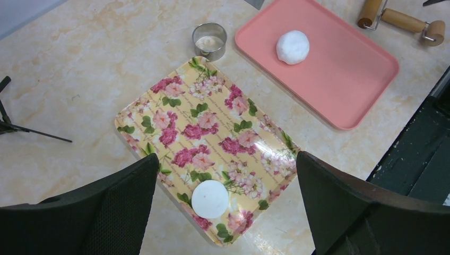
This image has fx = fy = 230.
Would the test x < width / 2 evaluate to true for the dough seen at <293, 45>?
no
With the camera held level facing north, which way from centre lies the dough, west or east?
east
Of the two sideways gaps around the pink board seen at <341, 79>, is the gap to the left border the smaller one?
no
